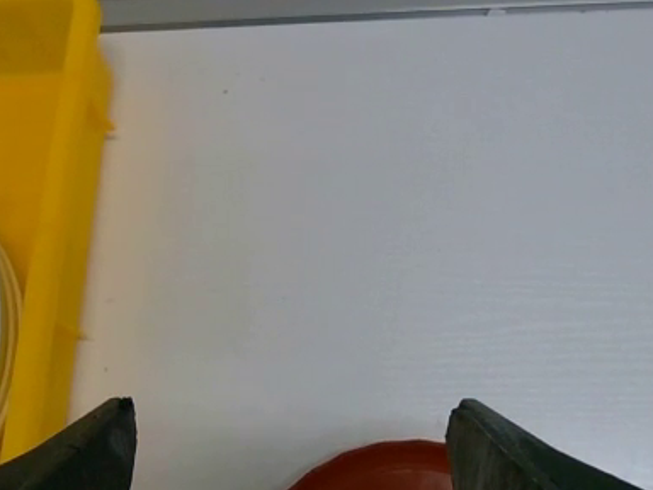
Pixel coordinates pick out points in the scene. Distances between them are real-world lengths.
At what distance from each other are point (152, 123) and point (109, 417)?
0.307 metres

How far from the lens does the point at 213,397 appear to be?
342 mm

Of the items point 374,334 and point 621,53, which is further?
point 621,53

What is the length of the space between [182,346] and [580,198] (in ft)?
0.736

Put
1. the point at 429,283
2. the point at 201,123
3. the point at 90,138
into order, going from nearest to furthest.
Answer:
the point at 429,283 < the point at 90,138 < the point at 201,123

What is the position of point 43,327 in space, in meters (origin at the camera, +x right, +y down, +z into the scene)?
(-0.132, 0.038, 0.304)

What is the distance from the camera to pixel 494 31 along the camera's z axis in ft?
1.324

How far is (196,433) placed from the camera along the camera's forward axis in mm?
336

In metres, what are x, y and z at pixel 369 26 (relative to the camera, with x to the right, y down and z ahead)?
(0.025, -0.129, 0.415)

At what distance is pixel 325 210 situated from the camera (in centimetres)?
37.2

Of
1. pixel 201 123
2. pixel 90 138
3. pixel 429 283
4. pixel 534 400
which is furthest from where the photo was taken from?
pixel 201 123

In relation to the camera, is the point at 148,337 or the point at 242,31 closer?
the point at 148,337

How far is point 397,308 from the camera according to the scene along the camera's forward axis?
0.347m

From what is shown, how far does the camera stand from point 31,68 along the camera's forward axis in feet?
1.378

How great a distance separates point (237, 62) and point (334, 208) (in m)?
0.116

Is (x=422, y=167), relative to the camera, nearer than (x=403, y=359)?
No

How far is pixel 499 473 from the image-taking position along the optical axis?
0.366 ft

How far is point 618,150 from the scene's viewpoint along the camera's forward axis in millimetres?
367

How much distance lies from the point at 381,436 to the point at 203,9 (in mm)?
291

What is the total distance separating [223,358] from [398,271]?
103 mm

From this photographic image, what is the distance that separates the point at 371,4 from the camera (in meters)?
0.429

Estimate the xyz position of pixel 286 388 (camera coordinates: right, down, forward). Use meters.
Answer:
(-0.021, 0.074, 0.339)

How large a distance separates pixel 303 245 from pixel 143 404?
12.0 centimetres
